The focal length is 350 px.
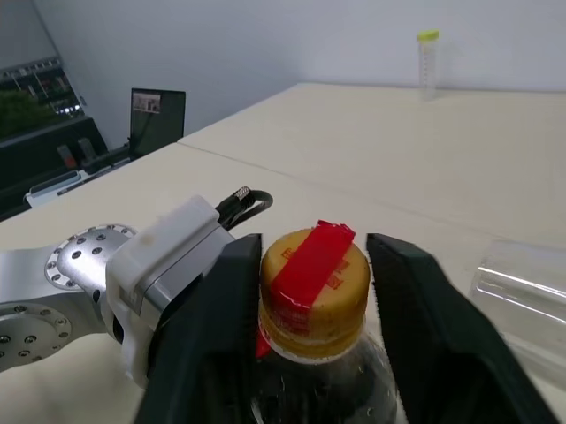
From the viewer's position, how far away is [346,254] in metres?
0.088

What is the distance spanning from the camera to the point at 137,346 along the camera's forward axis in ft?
0.469

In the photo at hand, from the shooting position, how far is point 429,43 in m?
0.584

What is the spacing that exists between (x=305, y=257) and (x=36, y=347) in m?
0.211

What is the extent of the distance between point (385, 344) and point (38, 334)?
0.213m

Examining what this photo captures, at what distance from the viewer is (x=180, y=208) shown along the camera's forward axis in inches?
5.46

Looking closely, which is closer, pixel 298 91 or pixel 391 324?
pixel 391 324

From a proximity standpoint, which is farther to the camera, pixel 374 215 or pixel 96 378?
pixel 374 215

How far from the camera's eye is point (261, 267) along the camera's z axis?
87mm

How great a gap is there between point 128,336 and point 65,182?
3.407ft

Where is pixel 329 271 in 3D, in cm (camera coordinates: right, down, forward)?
(1.2, 1.5, 8.4)

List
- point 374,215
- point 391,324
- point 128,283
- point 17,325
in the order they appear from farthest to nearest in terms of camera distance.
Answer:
point 374,215 → point 17,325 → point 128,283 → point 391,324

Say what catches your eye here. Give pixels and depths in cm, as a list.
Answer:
- bottle [311, 352]: 8.6 cm

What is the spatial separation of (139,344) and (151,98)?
929 millimetres

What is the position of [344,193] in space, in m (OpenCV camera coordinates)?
(0.081, -0.020, 0.422)

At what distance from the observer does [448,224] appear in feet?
1.101

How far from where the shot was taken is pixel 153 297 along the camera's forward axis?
4.76 inches

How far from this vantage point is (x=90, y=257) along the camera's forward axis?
0.684 ft
